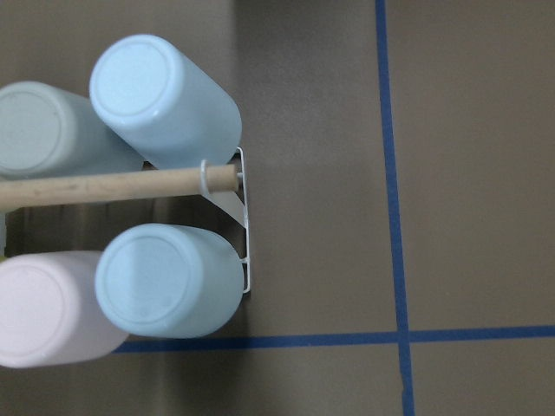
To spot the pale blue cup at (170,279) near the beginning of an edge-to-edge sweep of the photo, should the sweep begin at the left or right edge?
left
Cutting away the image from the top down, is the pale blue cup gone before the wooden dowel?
no
